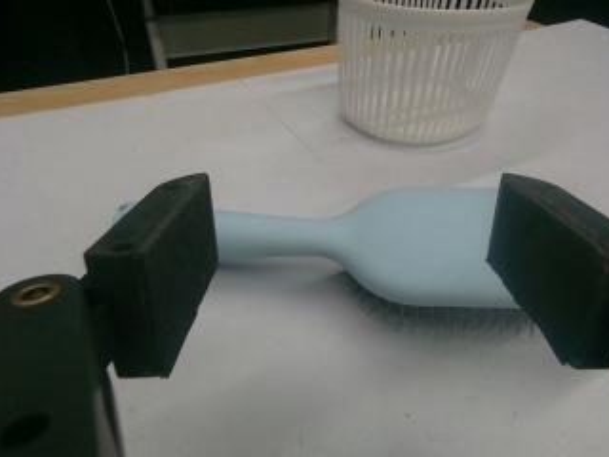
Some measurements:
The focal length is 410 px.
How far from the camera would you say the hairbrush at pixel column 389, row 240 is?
178mm.

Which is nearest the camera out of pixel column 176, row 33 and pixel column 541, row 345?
Pixel column 541, row 345.

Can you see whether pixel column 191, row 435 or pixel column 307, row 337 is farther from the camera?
Pixel column 307, row 337.

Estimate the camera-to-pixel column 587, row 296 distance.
75mm.

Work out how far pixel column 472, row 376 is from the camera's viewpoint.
169mm.

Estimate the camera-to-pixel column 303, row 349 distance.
178mm.

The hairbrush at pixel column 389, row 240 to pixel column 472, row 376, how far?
67mm.

